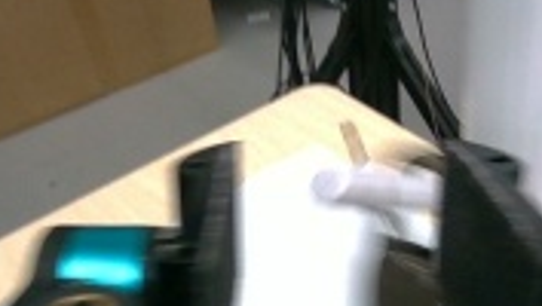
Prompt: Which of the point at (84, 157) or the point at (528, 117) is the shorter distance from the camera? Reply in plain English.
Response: Of the point at (84, 157) and the point at (528, 117), the one in front from the camera's view is the point at (528, 117).

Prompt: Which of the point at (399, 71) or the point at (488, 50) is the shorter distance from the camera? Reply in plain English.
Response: Of the point at (399, 71) and the point at (488, 50), the one in front from the camera's view is the point at (488, 50).

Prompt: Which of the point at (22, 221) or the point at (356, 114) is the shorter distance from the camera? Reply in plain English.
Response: Of the point at (22, 221) and the point at (356, 114), the one in front from the camera's view is the point at (356, 114).

